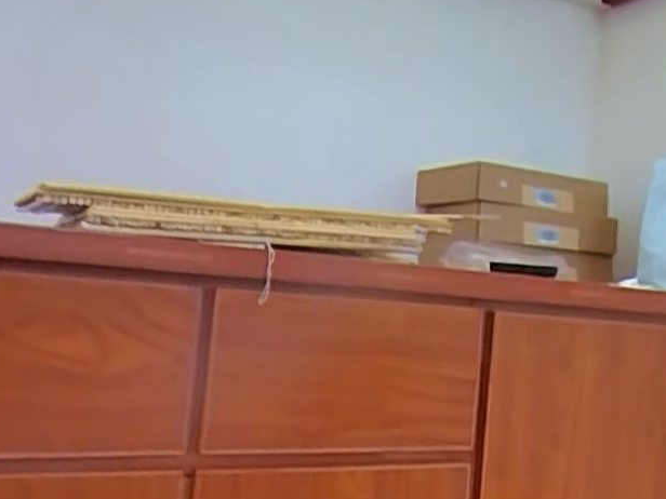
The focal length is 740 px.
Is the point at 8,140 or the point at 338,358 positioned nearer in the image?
the point at 338,358

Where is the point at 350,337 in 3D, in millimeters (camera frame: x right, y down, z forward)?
(22, 110, 926)

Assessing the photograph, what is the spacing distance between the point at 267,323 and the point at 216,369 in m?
0.080

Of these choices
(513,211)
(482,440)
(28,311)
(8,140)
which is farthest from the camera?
(8,140)

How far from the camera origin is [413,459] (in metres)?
0.951

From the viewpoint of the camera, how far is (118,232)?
2.571 ft

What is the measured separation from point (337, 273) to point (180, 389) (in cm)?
23.0

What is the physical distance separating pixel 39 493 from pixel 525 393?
625mm

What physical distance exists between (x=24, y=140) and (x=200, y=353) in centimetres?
121.2

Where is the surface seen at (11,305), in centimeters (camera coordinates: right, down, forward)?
(-32.6, 5.6, 74.7)

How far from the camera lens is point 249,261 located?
841 mm

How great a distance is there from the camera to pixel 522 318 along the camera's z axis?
100.9 cm

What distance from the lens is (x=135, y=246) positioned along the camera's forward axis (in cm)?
78.0

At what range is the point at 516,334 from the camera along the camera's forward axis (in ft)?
3.307

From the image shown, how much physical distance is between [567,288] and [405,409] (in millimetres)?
293

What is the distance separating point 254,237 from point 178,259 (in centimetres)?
9.3

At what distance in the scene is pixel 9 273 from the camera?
2.423ft

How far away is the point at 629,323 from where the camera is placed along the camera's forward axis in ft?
3.544

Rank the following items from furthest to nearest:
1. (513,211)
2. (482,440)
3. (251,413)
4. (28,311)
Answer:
(513,211) > (482,440) > (251,413) > (28,311)

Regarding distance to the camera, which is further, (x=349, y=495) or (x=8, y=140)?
(x=8, y=140)

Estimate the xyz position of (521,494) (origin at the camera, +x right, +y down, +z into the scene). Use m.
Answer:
(0.258, 0.334, 1.014)

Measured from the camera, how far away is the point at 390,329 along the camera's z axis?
94.3 cm

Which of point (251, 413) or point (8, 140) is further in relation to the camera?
point (8, 140)
